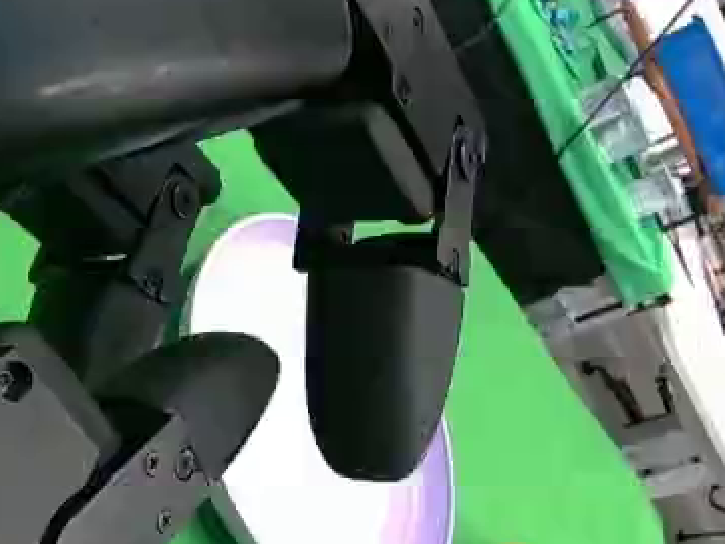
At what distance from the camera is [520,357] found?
0.675 metres

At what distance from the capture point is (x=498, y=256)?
1012 millimetres

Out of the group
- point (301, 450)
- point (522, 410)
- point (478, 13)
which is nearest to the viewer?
point (301, 450)

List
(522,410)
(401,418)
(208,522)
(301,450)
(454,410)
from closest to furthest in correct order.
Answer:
(401,418) < (208,522) < (301,450) < (454,410) < (522,410)

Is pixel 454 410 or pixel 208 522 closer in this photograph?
pixel 208 522

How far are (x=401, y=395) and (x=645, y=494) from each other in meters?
0.808

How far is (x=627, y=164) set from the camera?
1036 millimetres

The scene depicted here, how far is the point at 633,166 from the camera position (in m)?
1.053

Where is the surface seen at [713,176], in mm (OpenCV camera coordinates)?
(458, -125, 1033)

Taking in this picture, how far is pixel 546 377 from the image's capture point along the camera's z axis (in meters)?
0.714

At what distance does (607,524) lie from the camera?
2.299 ft

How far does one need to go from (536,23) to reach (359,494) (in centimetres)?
68.4

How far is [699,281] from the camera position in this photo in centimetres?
155.4

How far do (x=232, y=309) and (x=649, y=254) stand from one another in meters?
0.761

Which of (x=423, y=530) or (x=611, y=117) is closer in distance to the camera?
(x=423, y=530)

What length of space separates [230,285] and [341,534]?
126 millimetres

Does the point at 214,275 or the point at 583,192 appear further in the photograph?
the point at 583,192

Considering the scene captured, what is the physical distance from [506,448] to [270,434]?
0.895 feet

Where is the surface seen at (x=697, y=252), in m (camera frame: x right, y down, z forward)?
(0.688, -0.039, 1.624)

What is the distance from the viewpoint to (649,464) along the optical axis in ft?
4.788

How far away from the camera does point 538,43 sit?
889mm

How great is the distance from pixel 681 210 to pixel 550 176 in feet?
0.901

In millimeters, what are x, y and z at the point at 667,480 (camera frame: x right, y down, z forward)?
(571, 392, 1468)
